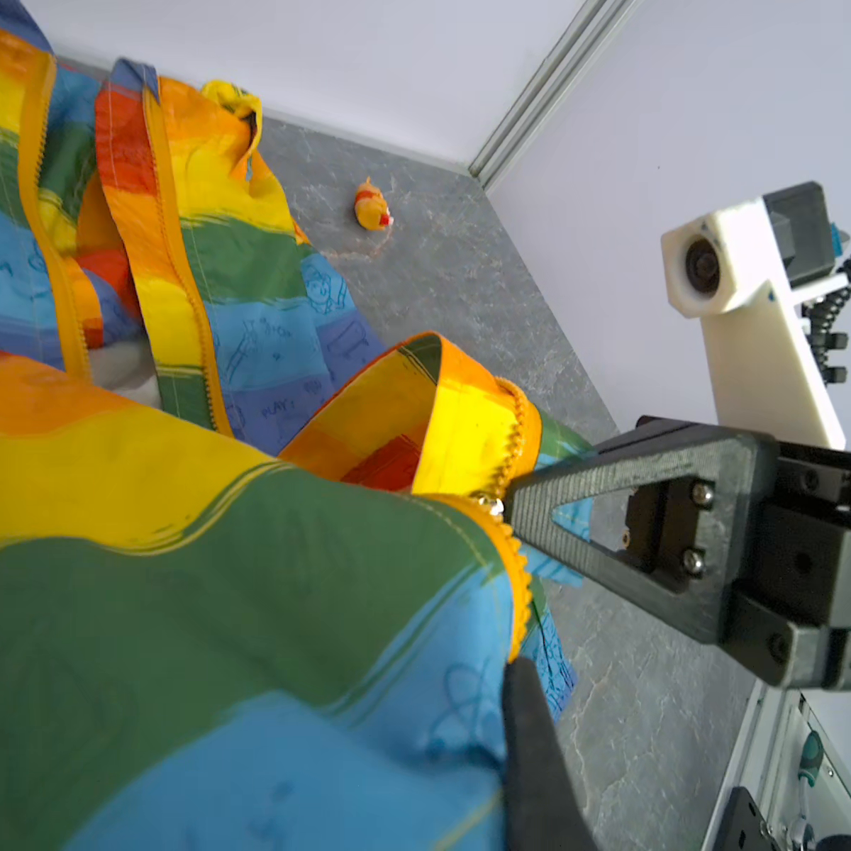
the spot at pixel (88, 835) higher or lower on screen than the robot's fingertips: lower
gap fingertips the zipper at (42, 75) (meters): 0.350
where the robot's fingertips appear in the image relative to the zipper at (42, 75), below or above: below
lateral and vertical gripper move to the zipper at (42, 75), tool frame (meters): 0.225 to the left, 0.125 up
